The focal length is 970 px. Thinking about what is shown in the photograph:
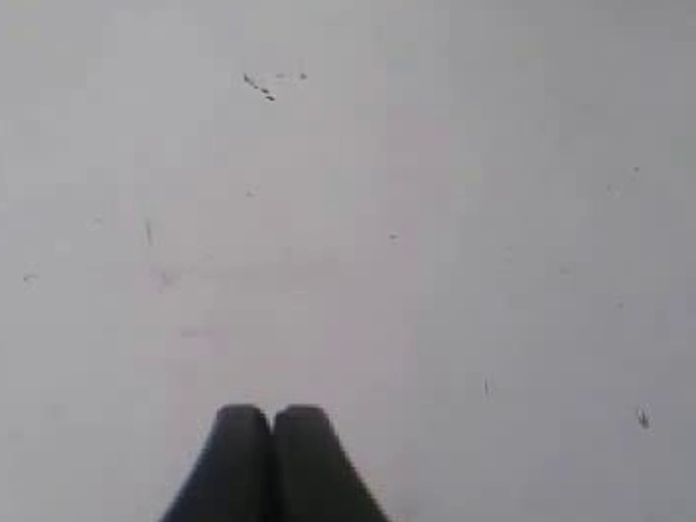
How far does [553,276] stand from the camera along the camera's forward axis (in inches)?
11.49

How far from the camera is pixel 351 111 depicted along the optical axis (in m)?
0.316

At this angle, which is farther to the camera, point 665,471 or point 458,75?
point 458,75

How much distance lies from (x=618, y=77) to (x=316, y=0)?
11.0cm

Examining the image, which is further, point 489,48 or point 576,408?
point 489,48

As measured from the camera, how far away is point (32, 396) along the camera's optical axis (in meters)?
0.234

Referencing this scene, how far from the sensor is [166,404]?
241 mm

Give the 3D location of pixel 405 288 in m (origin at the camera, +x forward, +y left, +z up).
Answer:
(0.278, -0.016, -0.008)

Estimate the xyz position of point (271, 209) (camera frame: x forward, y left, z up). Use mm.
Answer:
(285, 23, 15)

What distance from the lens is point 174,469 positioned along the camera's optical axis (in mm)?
232

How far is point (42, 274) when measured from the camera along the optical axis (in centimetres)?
25.5

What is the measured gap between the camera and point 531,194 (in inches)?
12.20

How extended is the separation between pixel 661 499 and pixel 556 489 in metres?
0.027

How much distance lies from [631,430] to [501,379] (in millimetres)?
35

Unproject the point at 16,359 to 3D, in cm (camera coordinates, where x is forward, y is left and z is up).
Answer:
(23.9, 8.3, -2.5)

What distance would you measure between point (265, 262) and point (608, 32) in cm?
17.2

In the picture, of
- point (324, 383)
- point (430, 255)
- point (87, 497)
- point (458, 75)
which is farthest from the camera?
point (458, 75)

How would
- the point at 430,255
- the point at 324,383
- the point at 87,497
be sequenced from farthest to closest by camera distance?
the point at 430,255 > the point at 324,383 > the point at 87,497

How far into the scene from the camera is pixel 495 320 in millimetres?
278

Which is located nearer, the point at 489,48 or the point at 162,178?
the point at 162,178

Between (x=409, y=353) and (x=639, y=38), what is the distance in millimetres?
172

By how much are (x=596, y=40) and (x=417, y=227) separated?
0.120 meters

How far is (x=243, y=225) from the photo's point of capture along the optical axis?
27.9 cm
